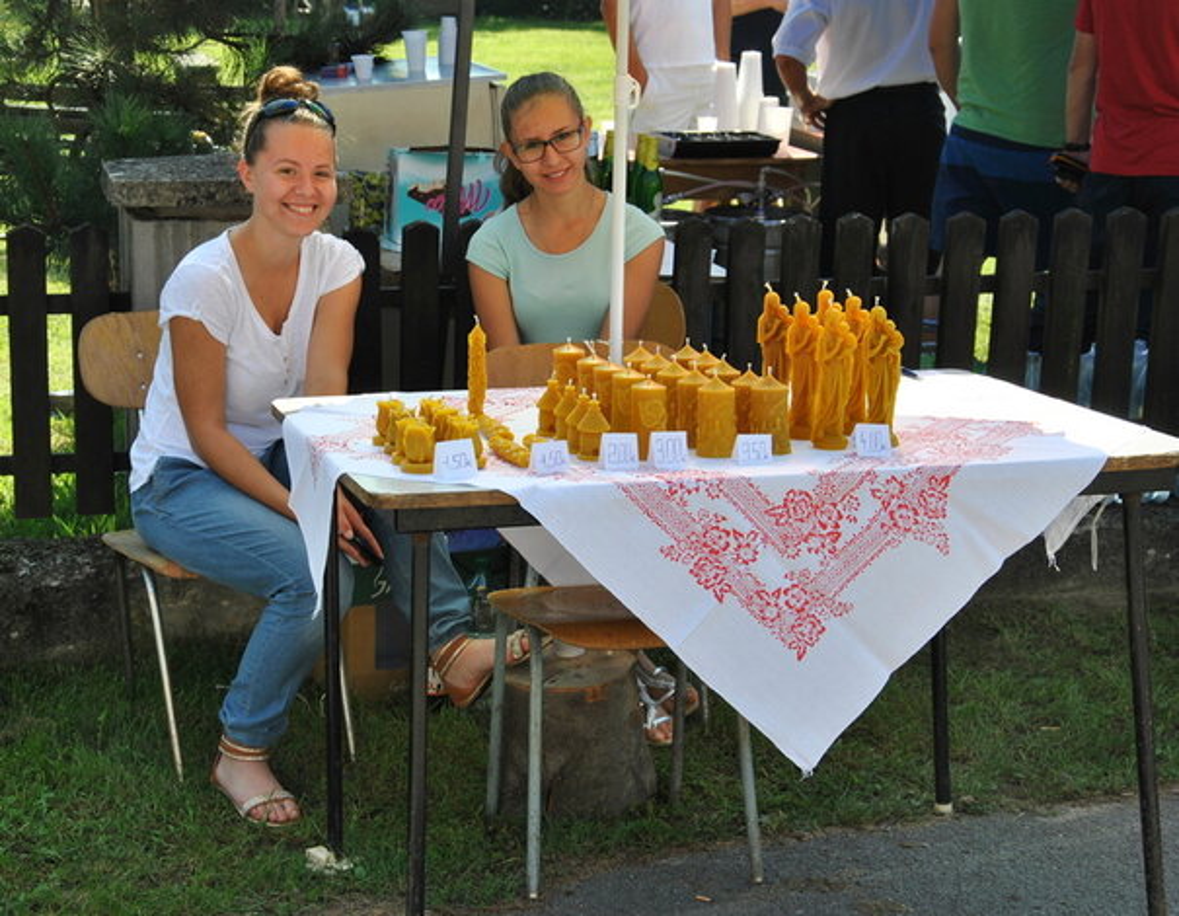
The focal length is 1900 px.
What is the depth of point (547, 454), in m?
3.25
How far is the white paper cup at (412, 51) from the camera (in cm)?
748.8
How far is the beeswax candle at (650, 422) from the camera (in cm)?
332.4
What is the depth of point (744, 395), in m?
3.40
